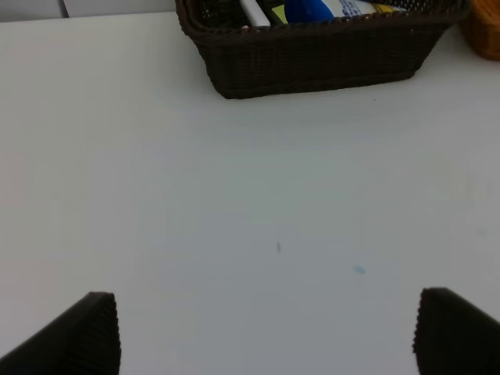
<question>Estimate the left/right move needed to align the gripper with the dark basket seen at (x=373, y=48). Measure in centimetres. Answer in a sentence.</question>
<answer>The arm's lateral step to align the jaws with the dark basket seen at (x=373, y=48) is 12.6 centimeters to the right.</answer>
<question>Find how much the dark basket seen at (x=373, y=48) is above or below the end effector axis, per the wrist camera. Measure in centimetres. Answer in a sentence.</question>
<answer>For the arm to point straight at the dark basket seen at (x=373, y=48), its up/down shift in the gripper's own frame is 1.6 centimeters up.</answer>
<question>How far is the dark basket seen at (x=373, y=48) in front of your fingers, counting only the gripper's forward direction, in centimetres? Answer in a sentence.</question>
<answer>The forward distance from the fingertips along the gripper's pointing direction to the dark basket seen at (x=373, y=48) is 42.3 centimeters.</answer>
